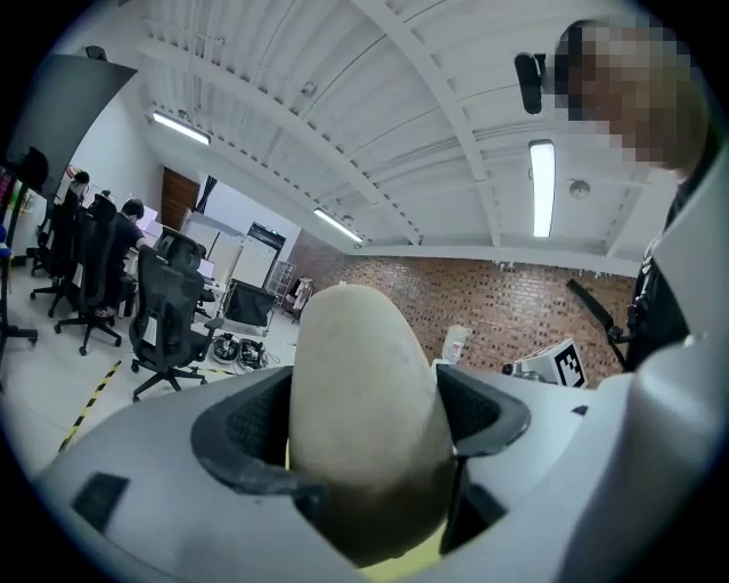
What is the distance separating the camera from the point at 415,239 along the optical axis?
330.4cm

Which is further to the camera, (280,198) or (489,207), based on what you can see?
(280,198)

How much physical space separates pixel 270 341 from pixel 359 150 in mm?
3236

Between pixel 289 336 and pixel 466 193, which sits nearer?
pixel 466 193

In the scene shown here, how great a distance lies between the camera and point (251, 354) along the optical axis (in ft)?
5.887

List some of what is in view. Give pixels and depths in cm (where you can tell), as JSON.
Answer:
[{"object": "brick wall", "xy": [513, 313], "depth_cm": 182.8}, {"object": "case", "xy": [362, 400]}]

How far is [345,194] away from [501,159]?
238.9 cm

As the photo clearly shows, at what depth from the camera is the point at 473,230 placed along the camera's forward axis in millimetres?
2471

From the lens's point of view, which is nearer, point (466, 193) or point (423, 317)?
point (466, 193)

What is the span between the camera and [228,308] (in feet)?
7.462

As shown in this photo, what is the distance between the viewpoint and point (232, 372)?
4.658ft

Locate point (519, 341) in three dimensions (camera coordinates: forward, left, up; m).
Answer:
(1.662, -1.953, -0.705)

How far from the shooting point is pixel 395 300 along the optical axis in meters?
3.257

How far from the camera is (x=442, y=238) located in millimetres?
3024

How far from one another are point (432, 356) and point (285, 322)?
12.240 feet

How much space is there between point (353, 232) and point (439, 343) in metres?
2.598

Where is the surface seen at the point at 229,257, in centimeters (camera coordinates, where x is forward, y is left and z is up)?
(354.8, 329.1, 66.3)

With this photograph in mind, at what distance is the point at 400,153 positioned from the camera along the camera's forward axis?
1.671 metres
